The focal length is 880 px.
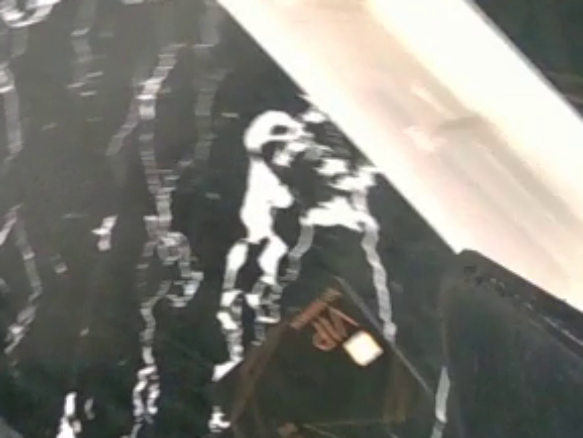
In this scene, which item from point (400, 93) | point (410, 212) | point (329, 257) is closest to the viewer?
point (400, 93)

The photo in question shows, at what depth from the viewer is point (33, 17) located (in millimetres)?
373

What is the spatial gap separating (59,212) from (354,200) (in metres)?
0.150

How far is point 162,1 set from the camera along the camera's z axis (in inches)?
13.19

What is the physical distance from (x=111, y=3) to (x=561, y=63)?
0.202 meters

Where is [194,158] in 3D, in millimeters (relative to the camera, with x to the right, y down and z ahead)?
(-39, -24, 344)

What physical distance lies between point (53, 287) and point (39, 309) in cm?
1.6

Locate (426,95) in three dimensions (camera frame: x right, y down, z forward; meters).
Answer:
(0.038, -0.035, 0.252)

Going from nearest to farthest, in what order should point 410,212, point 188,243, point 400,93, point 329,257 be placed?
1. point 400,93
2. point 410,212
3. point 329,257
4. point 188,243

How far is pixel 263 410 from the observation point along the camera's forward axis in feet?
1.158

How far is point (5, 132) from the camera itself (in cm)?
39.7

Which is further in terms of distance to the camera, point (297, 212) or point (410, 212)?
point (297, 212)

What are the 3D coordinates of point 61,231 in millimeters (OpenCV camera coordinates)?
(-105, 5, 392)

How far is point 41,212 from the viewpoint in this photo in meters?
0.395

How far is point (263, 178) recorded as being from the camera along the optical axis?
0.329m

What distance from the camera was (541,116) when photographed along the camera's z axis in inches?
10.50

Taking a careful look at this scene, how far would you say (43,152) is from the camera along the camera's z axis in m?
0.388

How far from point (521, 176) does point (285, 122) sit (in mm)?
92

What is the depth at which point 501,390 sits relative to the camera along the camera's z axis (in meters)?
0.121

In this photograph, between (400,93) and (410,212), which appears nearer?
(400,93)

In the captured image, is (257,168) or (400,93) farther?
(257,168)

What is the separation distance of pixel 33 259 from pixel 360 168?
0.179 m

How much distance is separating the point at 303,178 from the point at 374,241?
1.35 inches
